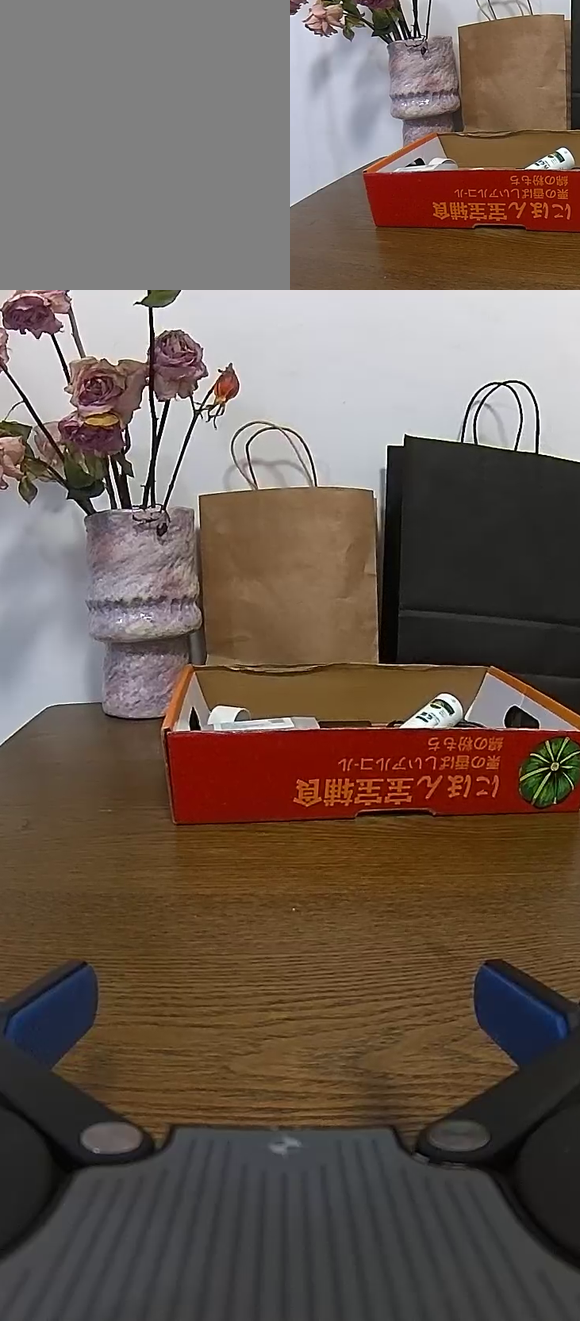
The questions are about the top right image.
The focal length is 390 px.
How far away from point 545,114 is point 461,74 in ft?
0.618

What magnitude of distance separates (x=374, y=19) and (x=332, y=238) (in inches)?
17.10

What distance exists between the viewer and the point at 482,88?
72.4 centimetres

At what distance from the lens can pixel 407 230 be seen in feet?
1.502

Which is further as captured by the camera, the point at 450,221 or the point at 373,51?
the point at 373,51

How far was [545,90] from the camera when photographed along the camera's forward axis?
656mm

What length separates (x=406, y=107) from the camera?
2.369 feet

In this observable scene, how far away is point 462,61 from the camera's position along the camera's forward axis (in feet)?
2.462

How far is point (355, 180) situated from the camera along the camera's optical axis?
726 millimetres

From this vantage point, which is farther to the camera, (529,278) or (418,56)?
(418,56)

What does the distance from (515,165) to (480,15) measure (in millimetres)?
328

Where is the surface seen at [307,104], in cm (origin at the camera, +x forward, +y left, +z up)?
(102.2, 34.8, 12.2)

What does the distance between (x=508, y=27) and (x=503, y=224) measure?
0.405 metres

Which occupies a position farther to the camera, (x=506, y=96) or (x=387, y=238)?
(x=506, y=96)

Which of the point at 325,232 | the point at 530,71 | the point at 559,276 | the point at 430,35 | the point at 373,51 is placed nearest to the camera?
the point at 559,276

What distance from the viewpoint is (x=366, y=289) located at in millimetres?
340

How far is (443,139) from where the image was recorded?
66.7 cm

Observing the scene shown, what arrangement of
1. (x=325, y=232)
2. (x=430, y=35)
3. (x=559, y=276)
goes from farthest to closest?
(x=430, y=35)
(x=325, y=232)
(x=559, y=276)

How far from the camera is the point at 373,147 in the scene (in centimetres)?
94.6

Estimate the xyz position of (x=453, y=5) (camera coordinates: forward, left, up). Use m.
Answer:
(0.778, -0.022, 0.290)

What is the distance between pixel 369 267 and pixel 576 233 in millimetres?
220

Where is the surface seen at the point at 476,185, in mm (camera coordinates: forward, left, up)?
(412, -45, -44)

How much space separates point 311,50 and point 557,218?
821 mm
